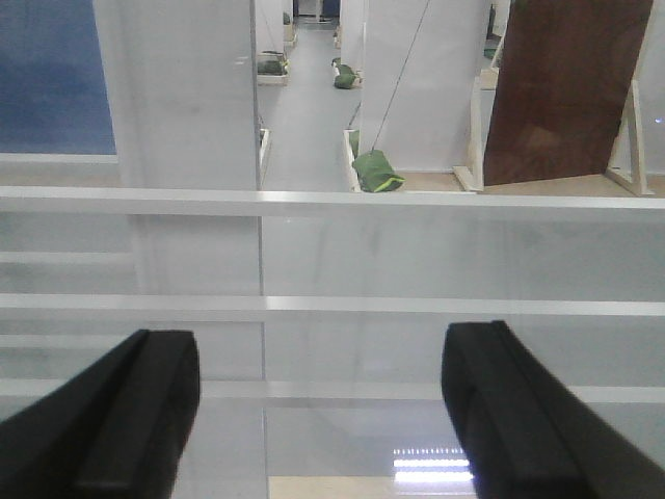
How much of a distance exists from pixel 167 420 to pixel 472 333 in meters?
0.064

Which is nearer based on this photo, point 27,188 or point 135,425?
point 135,425

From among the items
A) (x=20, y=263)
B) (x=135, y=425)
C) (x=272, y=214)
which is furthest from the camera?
(x=20, y=263)

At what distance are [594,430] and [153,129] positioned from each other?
0.248 meters

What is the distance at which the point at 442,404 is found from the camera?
314 mm

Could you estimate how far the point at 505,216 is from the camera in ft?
0.942

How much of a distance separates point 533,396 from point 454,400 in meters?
0.021

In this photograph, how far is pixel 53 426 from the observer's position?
79 mm

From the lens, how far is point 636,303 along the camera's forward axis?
31.0 cm

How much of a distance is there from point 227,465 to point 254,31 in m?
0.284

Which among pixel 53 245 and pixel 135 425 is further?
pixel 53 245

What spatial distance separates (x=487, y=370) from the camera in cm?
9.9

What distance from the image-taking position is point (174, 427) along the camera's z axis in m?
0.098

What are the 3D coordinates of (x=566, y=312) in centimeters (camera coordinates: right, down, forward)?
(14.6, 5.0, 31.0)

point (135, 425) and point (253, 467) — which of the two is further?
point (253, 467)

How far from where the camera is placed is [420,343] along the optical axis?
0.318 m

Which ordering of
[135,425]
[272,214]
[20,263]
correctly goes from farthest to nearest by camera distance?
[20,263], [272,214], [135,425]

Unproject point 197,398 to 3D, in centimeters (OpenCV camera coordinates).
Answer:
(-2.8, 3.9, 11.9)

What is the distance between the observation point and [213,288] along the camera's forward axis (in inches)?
11.87

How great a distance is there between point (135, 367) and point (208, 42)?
239mm

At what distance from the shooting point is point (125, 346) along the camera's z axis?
0.351ft

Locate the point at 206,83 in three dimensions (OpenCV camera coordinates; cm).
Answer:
(-6.6, -8.3, 29.5)

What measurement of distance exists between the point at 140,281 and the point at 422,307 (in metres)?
0.167
